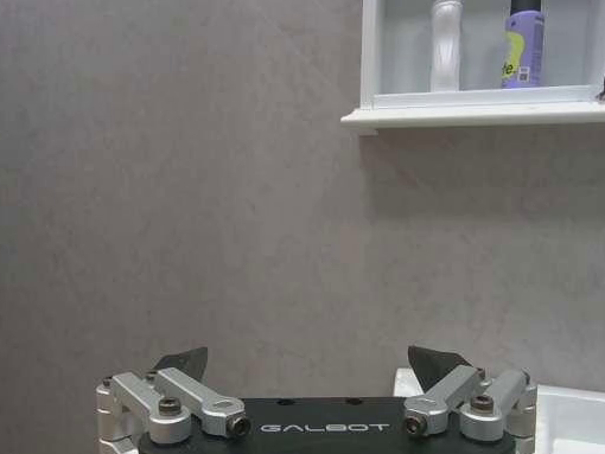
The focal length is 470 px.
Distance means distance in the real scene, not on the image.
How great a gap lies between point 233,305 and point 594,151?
0.60 metres

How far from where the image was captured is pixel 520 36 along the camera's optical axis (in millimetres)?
584

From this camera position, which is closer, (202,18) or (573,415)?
(573,415)

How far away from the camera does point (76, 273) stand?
3.013ft

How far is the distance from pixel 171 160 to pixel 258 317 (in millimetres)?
319

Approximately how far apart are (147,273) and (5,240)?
35.9 centimetres

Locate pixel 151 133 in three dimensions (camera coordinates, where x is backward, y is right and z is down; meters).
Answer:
(-0.842, -0.274, -0.169)

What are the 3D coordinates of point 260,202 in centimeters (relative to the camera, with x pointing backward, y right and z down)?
(-79.1, -7.2, -4.1)

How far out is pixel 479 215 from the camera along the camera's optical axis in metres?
0.69

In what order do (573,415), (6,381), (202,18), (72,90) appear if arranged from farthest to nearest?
(6,381), (72,90), (202,18), (573,415)

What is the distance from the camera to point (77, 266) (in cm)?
91.6

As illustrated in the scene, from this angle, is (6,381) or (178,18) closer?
(178,18)

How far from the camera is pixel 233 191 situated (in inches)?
31.65

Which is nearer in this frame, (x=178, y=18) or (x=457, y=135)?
(x=457, y=135)

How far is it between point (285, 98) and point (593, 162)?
45.4cm

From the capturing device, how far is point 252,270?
2.646 feet

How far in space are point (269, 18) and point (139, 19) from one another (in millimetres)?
248

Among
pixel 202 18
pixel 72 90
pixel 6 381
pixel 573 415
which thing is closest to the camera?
pixel 573 415

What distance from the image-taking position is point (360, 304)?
0.76m

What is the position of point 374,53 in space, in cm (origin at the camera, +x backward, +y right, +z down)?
(-62.1, 9.3, -22.5)

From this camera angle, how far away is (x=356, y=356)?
765 mm

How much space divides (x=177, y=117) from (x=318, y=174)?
0.908ft

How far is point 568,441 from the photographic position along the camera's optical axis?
2.126 ft
